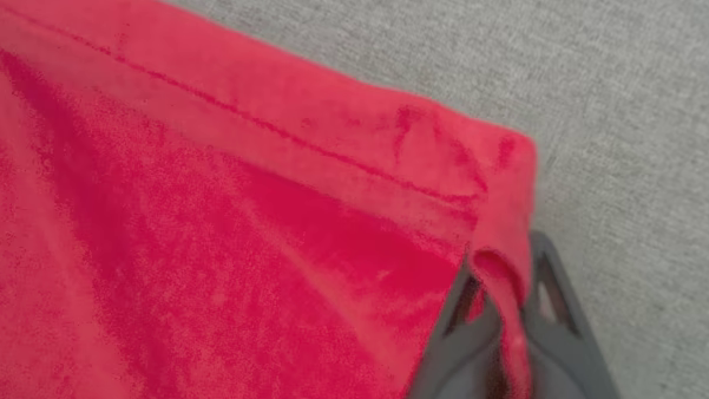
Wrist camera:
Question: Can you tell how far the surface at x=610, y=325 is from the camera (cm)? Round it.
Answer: 15 cm

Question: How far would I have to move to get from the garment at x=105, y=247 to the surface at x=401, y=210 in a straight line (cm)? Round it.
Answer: 9 cm

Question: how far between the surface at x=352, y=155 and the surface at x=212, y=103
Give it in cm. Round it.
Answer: 5 cm

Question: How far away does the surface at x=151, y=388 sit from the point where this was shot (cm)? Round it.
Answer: 17 cm

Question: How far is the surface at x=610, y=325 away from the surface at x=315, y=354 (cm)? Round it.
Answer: 8 cm

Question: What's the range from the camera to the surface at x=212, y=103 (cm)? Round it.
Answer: 19 cm

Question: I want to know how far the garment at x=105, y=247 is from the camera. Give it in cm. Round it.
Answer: 19 cm

